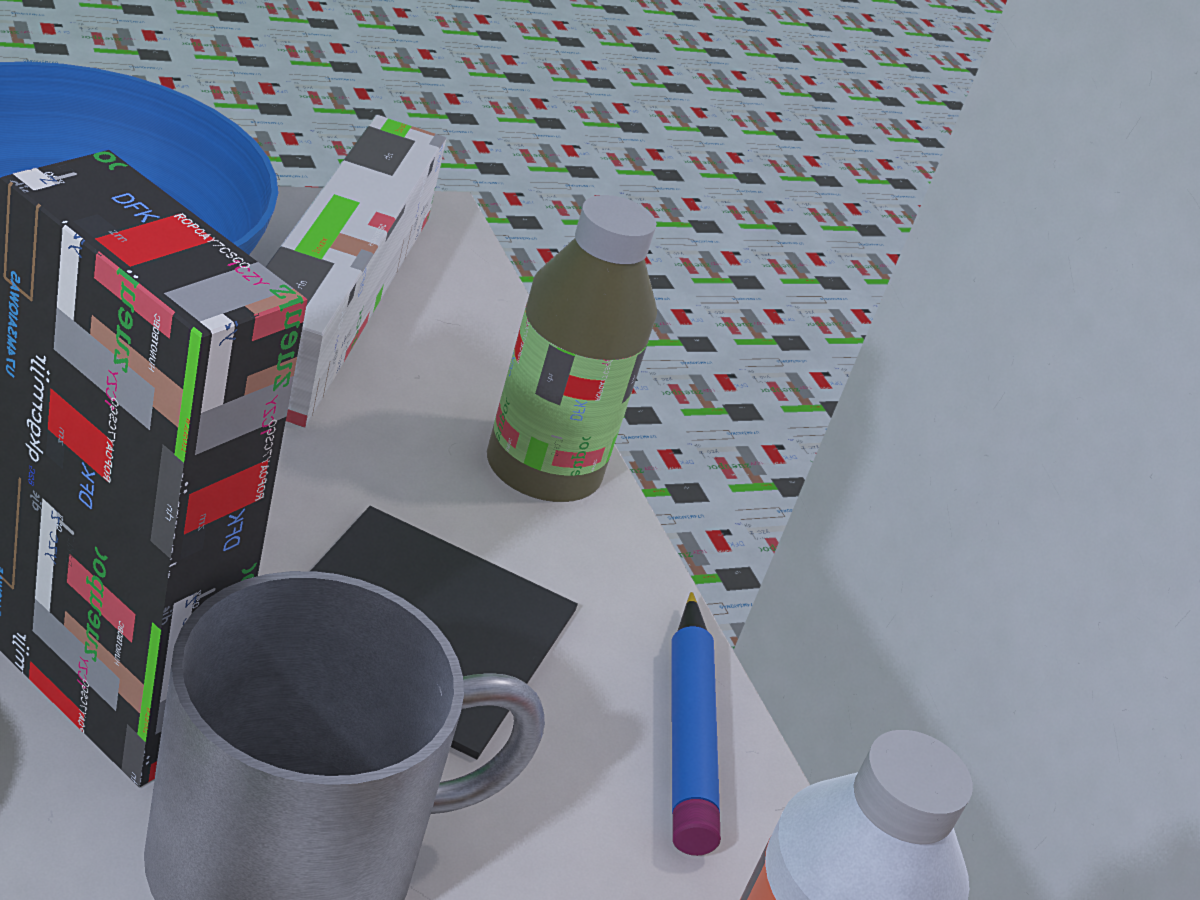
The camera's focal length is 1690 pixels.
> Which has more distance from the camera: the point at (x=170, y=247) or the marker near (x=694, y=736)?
The marker near (x=694, y=736)
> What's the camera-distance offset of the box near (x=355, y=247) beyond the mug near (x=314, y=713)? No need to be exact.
19 cm
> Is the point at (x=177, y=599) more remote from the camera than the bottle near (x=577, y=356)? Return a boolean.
False
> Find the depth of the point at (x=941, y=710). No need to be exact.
106 cm
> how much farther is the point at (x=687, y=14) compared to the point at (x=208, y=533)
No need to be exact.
279 cm
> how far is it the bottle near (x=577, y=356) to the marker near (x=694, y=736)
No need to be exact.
16 cm
